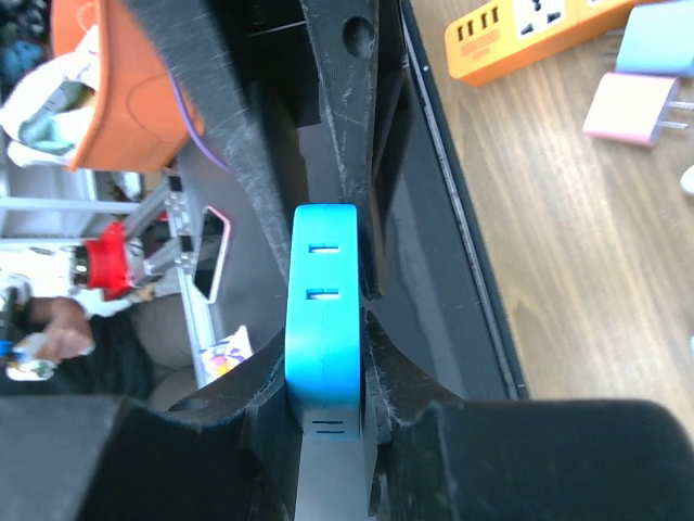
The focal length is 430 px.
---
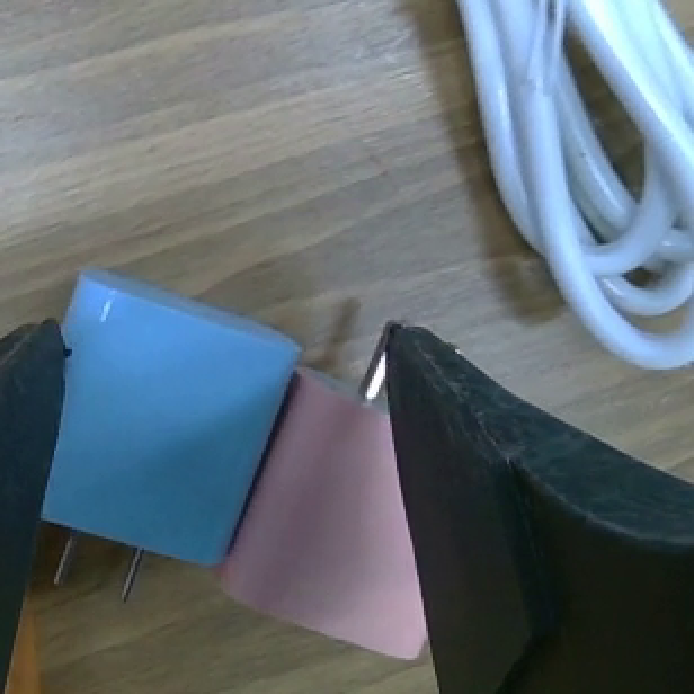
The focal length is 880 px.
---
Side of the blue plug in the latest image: left.
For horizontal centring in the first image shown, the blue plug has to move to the left.
